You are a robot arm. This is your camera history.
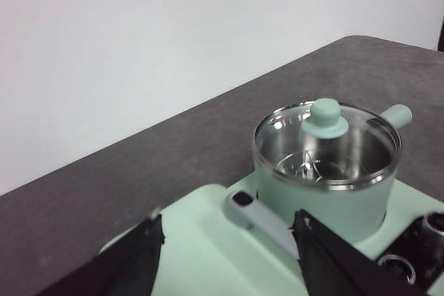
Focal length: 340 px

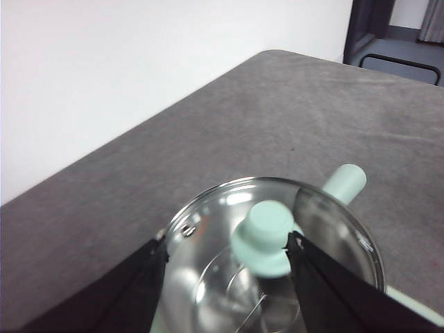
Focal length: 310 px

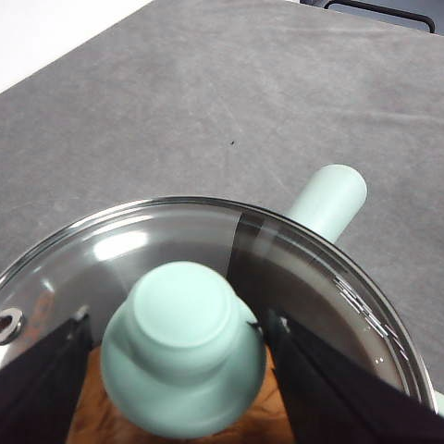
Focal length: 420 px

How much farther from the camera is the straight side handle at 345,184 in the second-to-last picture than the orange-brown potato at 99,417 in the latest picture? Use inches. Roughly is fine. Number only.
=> 7
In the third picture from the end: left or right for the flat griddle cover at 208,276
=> left
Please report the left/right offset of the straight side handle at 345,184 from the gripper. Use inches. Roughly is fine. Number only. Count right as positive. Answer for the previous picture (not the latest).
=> 5
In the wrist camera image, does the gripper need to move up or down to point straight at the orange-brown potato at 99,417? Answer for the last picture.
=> down
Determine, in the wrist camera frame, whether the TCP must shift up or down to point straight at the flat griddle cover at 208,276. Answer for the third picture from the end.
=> down
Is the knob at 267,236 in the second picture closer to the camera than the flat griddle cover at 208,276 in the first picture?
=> yes
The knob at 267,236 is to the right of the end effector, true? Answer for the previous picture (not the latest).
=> yes
